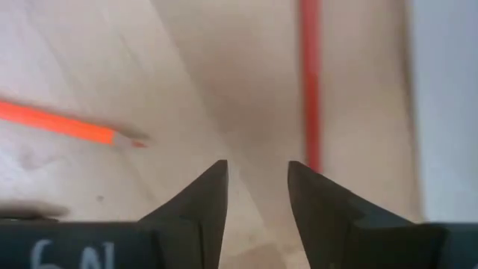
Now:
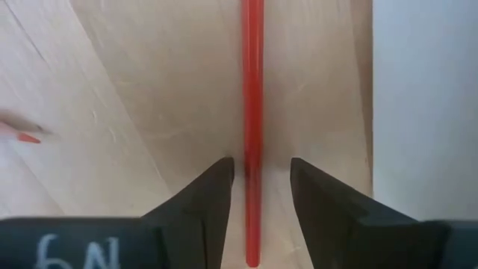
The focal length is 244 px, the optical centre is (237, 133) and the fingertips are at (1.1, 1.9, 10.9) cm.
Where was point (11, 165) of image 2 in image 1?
[125, 171]
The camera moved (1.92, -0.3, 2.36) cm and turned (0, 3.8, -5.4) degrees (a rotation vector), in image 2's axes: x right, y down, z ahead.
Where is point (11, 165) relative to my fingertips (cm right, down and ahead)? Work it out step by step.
Same point in image 1: (125, 171)
Lens distortion: small
Corrected for the turn = (125, 171) rotated by (0, -3.8, 5.4) degrees = (102, 160)
Disparity in x = 102 − 11 = 91 px
Pixels from centre = 102 − 237 = -135 px
Depth = (focal length × move right − pixels from centre × move ahead) / disparity = (244 × 1.92 − (-135) × 2.36) / 91 = (468.48 − (-318.6)) / 91 = 787.08 / 91 = 8.6 cm
Right of the camera = (x − centre x) × depth / focal length = (11 − 237) × 8.6 / 244 = -8.0 cm
Down from the camera = (y − centre y) × depth / focal length = (165 − 133) × 8.6 / 244 = 1.1 cm
Offset = (right, down, depth) − fingertips = (-8.0, 1.1, 8.6) − (1.1, 1.9, 10.9) = (-9.1, -0.8, -2.3) cm
Between the fingers? no
